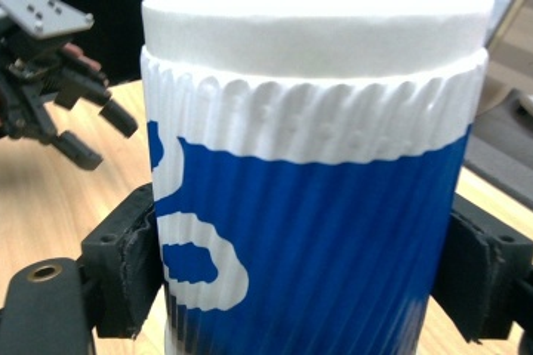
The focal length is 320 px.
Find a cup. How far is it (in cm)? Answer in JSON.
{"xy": [311, 222], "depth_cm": 5.2}
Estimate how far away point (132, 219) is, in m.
0.072
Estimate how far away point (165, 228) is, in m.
0.066
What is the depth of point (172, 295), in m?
0.073
